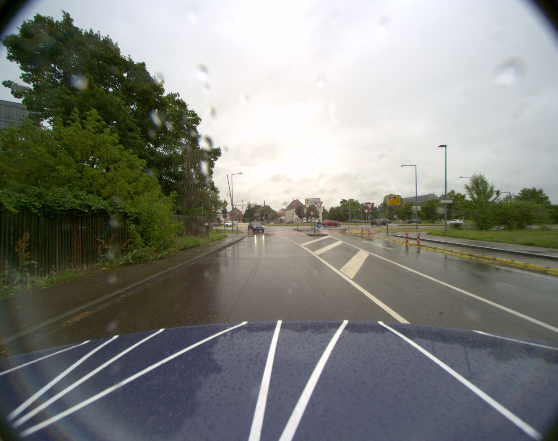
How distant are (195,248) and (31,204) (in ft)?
26.1

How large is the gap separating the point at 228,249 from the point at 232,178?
2189 cm

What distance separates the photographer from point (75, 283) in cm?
540

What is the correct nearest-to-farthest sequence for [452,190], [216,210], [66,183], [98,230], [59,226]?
[59,226] → [98,230] → [66,183] → [216,210] → [452,190]

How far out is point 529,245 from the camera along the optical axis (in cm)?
1011

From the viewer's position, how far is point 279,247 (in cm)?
1264

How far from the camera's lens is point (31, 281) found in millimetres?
4779

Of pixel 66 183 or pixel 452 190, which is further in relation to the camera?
pixel 452 190

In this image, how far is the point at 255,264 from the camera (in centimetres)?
781

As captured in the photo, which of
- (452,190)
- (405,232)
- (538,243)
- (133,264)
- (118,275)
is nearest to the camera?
(118,275)

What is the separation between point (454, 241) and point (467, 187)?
1187 cm

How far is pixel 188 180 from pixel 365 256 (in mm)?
14657

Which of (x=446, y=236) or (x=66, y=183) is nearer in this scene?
(x=66, y=183)

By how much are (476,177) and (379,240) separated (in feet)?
50.4

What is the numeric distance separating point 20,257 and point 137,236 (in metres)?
3.75

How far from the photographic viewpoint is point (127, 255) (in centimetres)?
790

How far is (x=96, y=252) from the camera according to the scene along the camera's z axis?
6.00 metres

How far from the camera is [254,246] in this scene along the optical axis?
45.2 feet

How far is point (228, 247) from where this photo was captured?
13.5 metres

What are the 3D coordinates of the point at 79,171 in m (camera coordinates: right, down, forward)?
(-8.66, -2.19, 8.43)

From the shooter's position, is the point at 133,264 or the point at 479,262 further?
the point at 479,262

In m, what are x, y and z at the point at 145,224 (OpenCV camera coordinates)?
(-6.12, 0.06, 8.93)

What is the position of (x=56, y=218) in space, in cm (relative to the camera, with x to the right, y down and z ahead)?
(-581, -11, 509)
